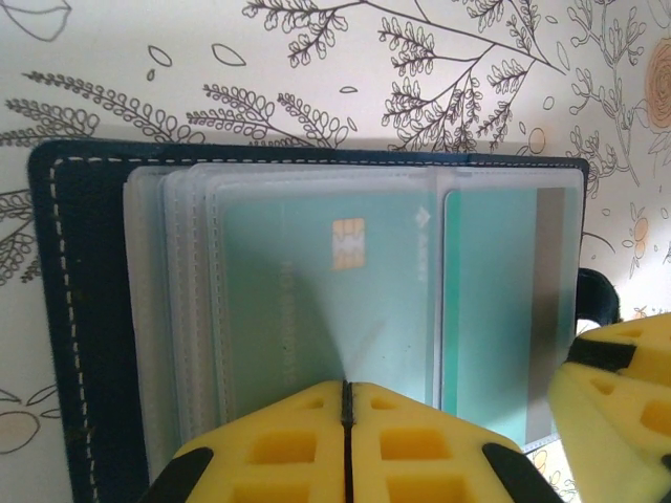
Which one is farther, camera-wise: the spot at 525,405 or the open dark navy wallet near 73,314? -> the spot at 525,405
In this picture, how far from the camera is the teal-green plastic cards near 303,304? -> 0.088 m
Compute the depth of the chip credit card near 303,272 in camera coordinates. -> 0.087 m
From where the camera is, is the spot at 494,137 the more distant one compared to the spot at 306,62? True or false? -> true
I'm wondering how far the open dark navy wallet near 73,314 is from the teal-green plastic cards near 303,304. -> 0.043 m
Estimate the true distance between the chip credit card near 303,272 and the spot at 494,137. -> 0.080 m
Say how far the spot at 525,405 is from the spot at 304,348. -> 0.087 m
